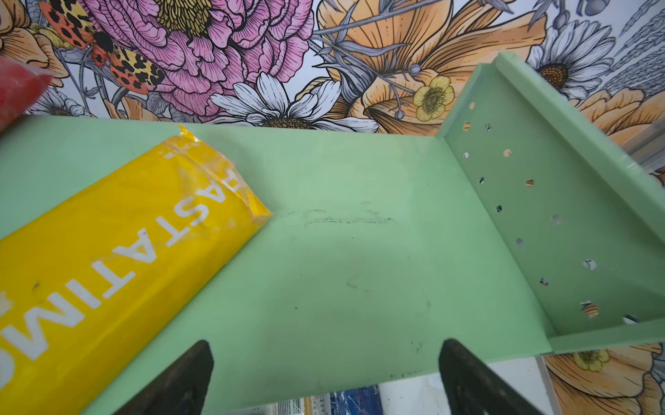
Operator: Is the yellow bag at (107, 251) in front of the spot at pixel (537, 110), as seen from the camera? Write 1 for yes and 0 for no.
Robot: 1
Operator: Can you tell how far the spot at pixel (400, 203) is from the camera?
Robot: 19.3 cm
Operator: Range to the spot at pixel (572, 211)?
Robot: 14.5 cm
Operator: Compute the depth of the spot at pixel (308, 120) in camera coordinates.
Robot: 41.1 cm
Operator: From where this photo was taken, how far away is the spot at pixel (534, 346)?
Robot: 14.9 cm
